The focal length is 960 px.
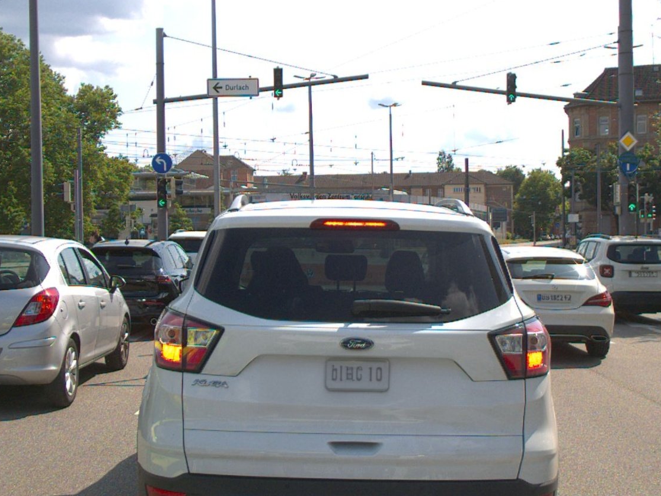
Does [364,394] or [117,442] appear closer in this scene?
[364,394]

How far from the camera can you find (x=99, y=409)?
8566mm

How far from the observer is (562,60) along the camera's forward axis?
29363 mm

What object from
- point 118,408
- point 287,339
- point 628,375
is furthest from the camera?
point 628,375

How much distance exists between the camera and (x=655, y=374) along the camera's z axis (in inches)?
448

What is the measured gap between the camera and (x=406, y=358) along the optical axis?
11.7 feet

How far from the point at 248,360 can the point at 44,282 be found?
5123 mm

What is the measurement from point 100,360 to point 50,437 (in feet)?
8.86

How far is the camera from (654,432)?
310 inches

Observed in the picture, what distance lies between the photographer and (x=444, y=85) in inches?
1116

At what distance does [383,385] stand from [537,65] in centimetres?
2751

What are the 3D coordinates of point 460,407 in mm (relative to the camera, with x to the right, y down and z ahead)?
(485, 565, 3571)

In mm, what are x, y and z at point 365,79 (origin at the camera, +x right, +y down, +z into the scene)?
(1021, -4723, 28164)

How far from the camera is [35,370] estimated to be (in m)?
8.11

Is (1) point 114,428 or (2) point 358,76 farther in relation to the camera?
(2) point 358,76

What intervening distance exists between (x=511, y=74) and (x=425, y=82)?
256 centimetres

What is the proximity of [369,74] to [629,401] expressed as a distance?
22.6 metres

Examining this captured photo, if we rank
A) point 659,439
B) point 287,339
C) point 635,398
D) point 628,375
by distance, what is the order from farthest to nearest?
1. point 628,375
2. point 635,398
3. point 659,439
4. point 287,339

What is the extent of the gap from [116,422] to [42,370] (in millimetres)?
827

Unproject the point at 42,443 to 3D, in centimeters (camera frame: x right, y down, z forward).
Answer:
(-214, 138, 708)

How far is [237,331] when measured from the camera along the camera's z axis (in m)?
3.61

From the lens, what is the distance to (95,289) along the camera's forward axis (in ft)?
30.8

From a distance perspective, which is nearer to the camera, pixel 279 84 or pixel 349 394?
pixel 349 394
